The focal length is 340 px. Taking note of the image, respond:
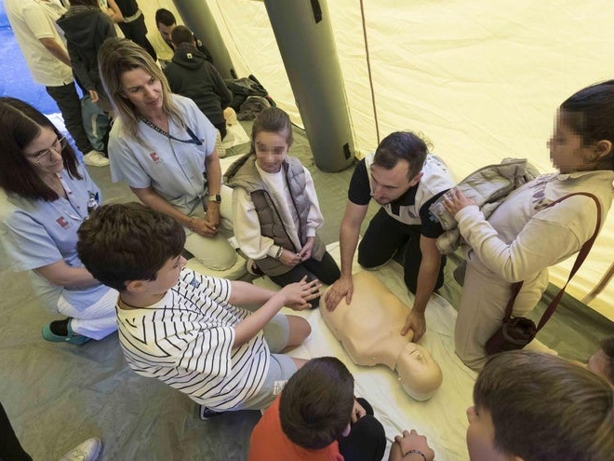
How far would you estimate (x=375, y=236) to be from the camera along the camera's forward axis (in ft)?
5.19

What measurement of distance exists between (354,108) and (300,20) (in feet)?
1.94

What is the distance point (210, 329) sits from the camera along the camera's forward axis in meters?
0.87

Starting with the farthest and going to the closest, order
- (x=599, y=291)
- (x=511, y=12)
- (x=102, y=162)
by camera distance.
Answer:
(x=102, y=162) → (x=599, y=291) → (x=511, y=12)

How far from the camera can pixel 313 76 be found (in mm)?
1953

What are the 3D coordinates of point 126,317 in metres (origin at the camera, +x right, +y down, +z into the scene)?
(-0.42, 0.20, 0.79)

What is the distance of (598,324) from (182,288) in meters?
1.53

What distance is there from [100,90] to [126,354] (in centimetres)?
230

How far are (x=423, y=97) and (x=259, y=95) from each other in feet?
6.53

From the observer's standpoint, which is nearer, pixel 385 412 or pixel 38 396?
pixel 385 412

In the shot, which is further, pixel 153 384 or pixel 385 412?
pixel 153 384

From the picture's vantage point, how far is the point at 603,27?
93 cm

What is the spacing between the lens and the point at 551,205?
32.2 inches

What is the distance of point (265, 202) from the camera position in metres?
1.36

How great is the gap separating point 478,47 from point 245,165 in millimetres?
959

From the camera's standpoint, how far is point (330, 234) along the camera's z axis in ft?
6.35

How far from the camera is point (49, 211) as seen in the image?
3.87 ft

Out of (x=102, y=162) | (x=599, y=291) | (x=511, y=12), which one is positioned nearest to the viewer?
(x=511, y=12)

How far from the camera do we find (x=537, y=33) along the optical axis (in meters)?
1.05

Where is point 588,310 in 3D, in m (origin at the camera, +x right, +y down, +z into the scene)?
(1.10, 0.31, 1.33)

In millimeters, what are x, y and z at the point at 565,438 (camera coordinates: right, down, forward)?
(346, 278, 458)

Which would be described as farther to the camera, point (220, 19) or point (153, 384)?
point (220, 19)

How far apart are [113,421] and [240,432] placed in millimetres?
512
